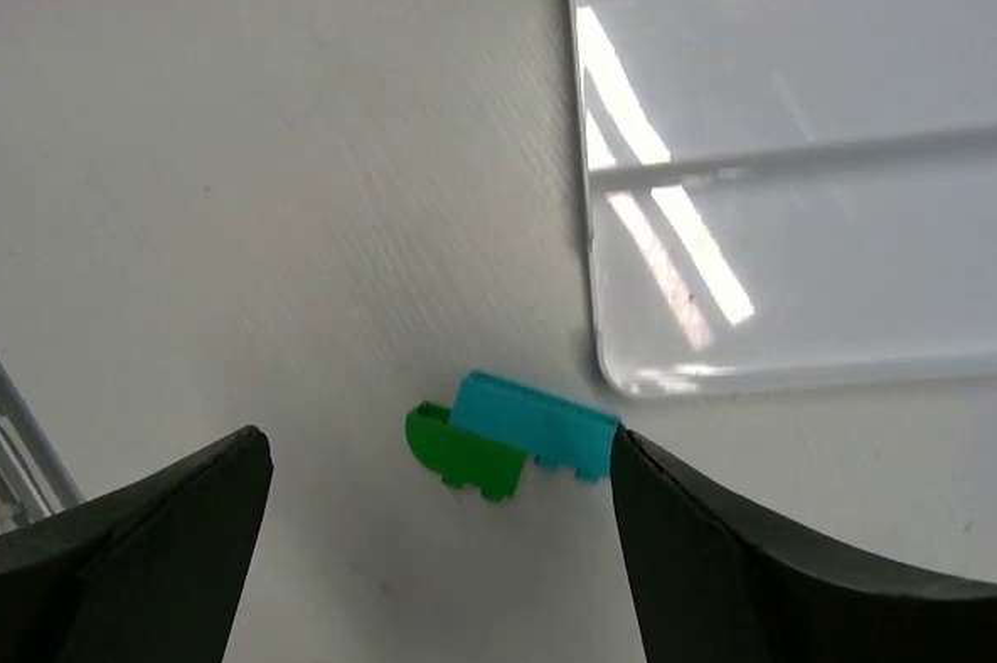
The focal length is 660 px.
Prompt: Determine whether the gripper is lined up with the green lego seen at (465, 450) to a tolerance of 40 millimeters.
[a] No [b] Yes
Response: [a] No

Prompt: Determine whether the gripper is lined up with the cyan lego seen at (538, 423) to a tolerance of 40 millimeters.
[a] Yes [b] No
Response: [b] No

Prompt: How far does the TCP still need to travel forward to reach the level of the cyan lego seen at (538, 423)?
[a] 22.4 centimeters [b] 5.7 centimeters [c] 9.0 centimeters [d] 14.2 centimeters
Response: [b] 5.7 centimeters

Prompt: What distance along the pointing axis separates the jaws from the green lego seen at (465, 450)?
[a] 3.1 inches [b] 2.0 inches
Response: [b] 2.0 inches

